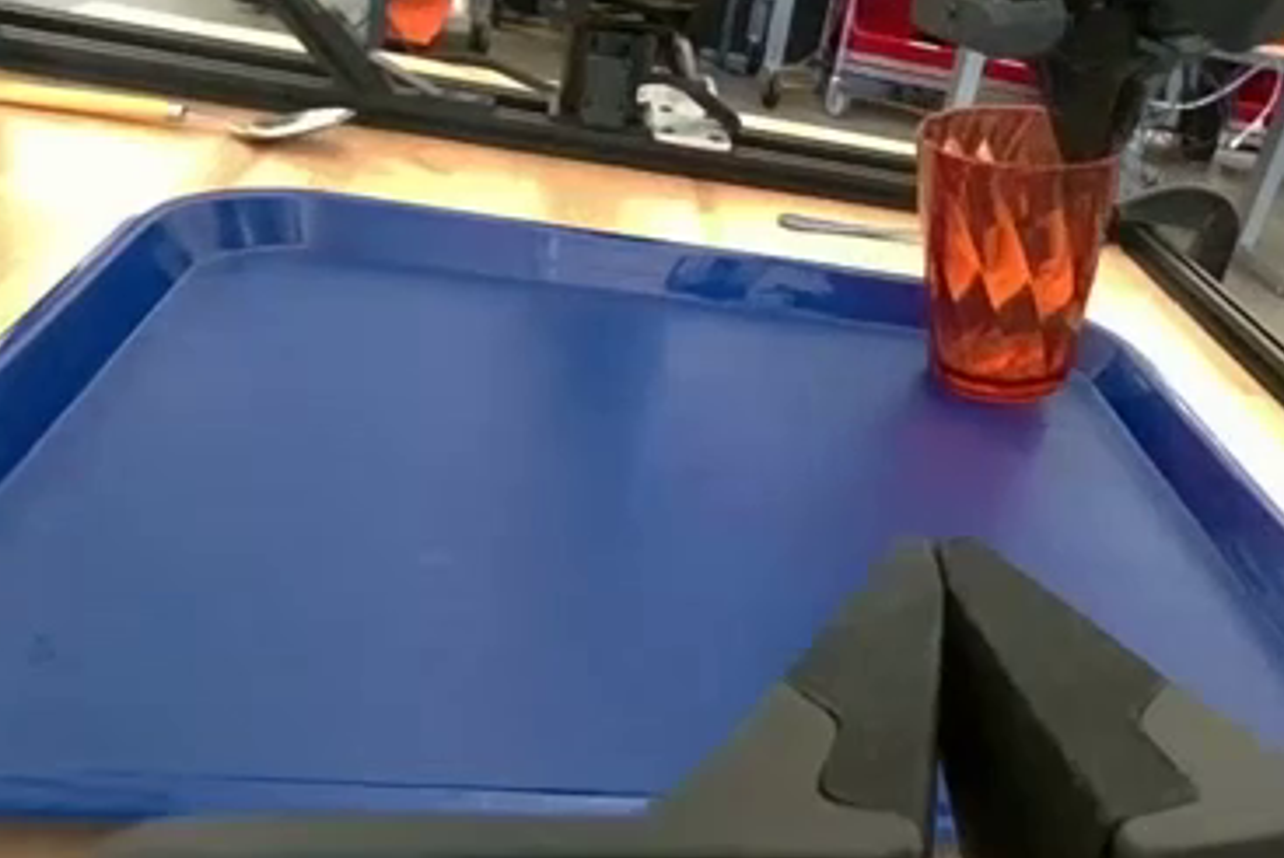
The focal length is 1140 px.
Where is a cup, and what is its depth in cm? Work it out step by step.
Position in the image: (1016, 204)
Edges: (1016, 110), (1016, 400)
Apparent size = 400 - 110 = 290 px
Physical size: about 13.1 cm
Depth = focal length * physical size / apparent size = 1140 * 13.1 / 290 = 51.5 cm
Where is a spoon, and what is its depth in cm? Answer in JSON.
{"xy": [61, 99], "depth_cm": 58.3}
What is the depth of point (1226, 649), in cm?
38.1
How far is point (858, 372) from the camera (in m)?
0.513
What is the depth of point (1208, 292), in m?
0.683
